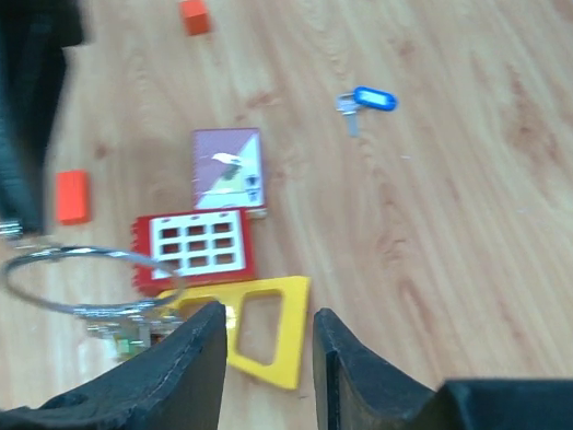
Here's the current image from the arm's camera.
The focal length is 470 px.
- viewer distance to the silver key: 0.496 meters
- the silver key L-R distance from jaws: 0.069 meters to the right
